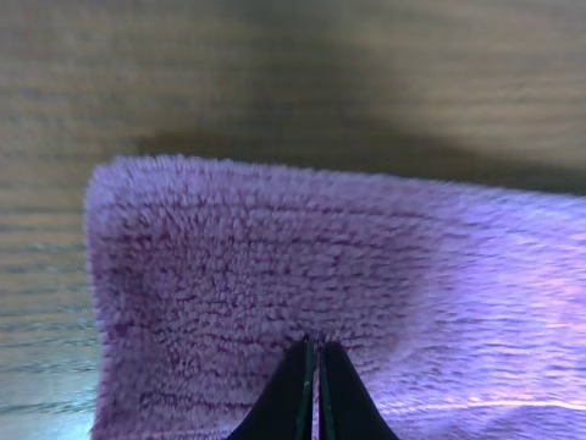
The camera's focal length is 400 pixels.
Prompt: Does the surface at <130, 209> fall at a range of less than 0.2 metres from the camera? Return a boolean.
Response: true

Prompt: Report the depth value at the surface at <188, 126>.
Response: About 0.123 metres.

Prompt: Can you tell how far the surface at <108, 212> is from the camera?
Response: Roughly 0.111 metres from the viewpoint.

Prompt: i need the depth for the surface at <108, 111>
Response: Its depth is about 0.119 metres.

Prompt: How far into the scene is the surface at <518, 285>, counting from the camera?
Response: 0.130 metres, roughly.

Prompt: What's the distance from my viewpoint to the surface at <300, 147>?
Response: That's 0.130 metres.

Prompt: Find the real distance, not the image one, between the surface at <300, 147> and the surface at <188, 126>.
Response: Somewhere around 0.035 metres.

